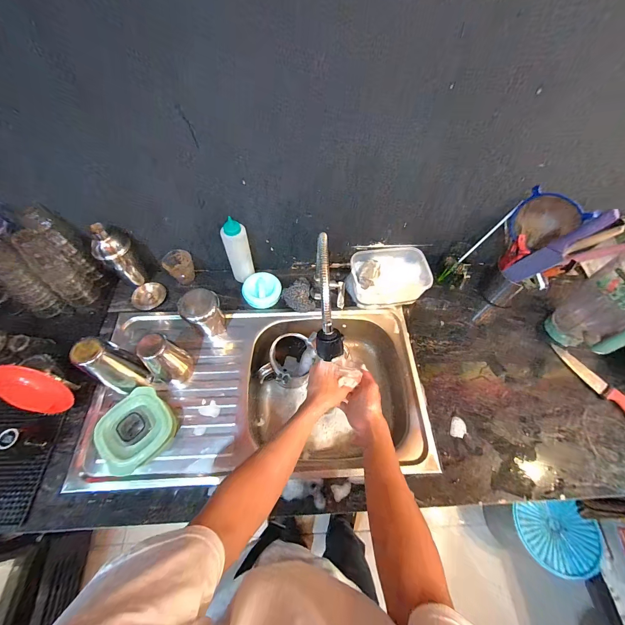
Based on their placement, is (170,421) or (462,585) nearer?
(170,421)

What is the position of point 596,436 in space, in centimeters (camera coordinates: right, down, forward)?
(63.5, 27.8, 64.5)

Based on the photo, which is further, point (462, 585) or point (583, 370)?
point (462, 585)

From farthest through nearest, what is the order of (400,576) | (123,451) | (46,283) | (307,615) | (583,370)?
(583,370)
(46,283)
(123,451)
(400,576)
(307,615)

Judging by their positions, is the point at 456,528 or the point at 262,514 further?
the point at 456,528

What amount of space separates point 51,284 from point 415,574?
878 millimetres

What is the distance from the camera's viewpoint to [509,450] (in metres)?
0.61

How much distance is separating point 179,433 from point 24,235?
1.657ft

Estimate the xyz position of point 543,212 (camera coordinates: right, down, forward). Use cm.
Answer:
(53.0, -23.1, 66.1)

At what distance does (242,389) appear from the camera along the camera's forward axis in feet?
2.17

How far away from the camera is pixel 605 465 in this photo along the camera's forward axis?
24.36 inches

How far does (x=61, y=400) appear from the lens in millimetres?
587

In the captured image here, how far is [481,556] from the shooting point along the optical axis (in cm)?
124.2

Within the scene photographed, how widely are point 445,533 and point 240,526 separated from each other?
136.2 cm

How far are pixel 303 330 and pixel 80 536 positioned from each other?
1079 mm

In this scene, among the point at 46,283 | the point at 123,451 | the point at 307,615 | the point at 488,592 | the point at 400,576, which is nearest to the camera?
the point at 307,615

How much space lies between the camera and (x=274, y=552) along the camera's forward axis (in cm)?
50.9

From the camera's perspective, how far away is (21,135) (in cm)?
55.7

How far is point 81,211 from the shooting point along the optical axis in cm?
65.7

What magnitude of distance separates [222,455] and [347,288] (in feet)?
1.69

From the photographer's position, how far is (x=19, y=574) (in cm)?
87.5

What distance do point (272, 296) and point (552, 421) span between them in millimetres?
722

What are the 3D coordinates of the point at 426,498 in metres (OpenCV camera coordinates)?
(0.227, 0.369, 0.570)
